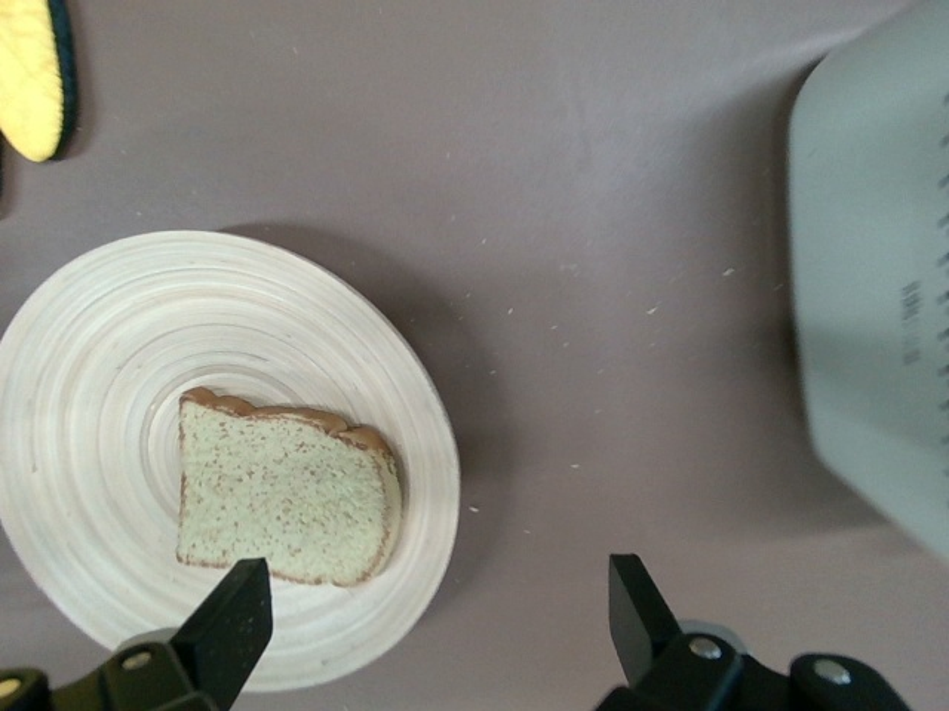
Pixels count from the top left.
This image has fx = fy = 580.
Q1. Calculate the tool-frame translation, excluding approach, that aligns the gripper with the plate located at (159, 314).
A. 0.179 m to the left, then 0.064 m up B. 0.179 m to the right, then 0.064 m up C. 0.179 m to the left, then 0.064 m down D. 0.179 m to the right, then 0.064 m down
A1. A. 0.179 m to the left, then 0.064 m up

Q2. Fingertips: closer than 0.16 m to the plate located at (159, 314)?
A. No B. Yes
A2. A. No

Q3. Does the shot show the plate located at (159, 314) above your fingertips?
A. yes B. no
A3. A. yes

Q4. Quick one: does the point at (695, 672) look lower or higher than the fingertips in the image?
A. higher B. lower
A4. B. lower

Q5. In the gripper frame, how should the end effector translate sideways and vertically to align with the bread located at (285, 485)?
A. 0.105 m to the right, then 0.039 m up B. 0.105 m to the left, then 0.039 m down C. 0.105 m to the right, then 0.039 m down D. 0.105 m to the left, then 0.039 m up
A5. B. 0.105 m to the left, then 0.039 m down

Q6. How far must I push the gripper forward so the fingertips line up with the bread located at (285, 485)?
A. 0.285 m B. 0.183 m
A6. B. 0.183 m

